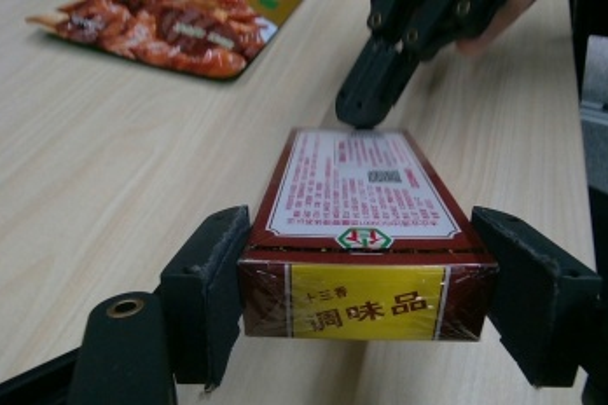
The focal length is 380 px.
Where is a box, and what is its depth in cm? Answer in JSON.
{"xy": [366, 266], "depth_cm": 7.7}
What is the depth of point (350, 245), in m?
0.084
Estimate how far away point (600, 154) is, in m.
1.030
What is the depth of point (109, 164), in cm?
20.1
